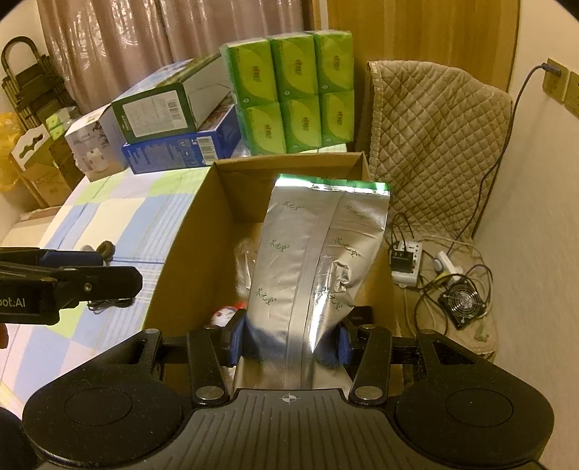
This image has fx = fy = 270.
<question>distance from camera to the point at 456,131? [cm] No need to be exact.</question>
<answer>55 cm</answer>
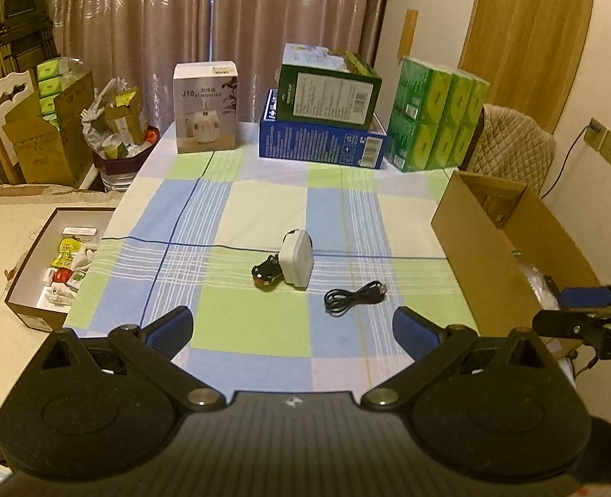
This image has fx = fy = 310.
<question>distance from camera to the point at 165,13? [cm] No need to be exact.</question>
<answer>107 cm</answer>
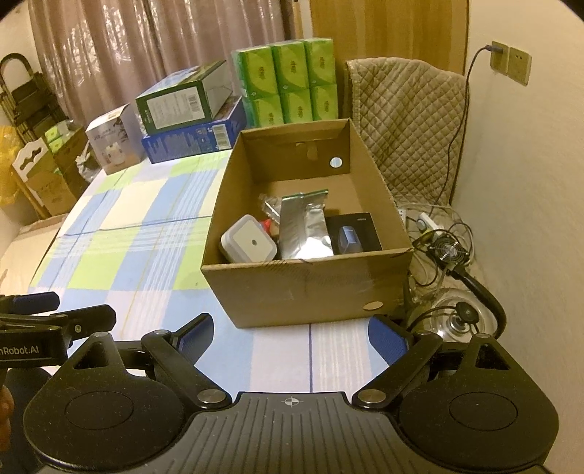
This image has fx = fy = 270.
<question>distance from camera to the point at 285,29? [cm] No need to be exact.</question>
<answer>113 cm</answer>
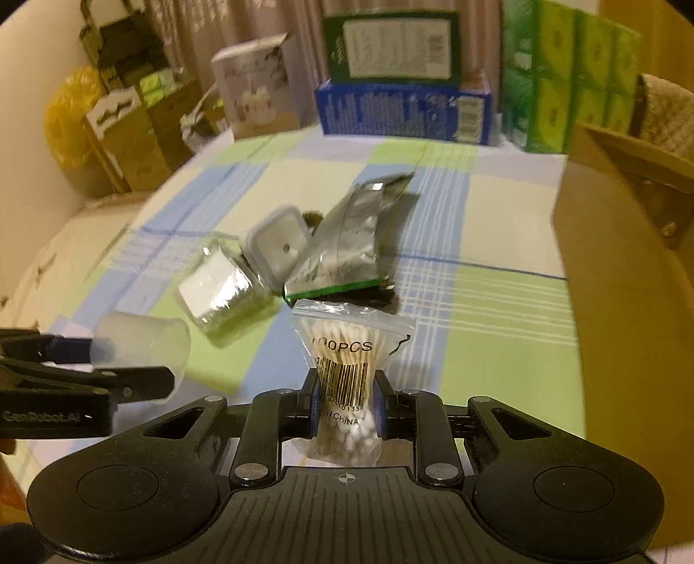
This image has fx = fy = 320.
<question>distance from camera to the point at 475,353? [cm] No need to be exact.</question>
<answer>23 cm</answer>
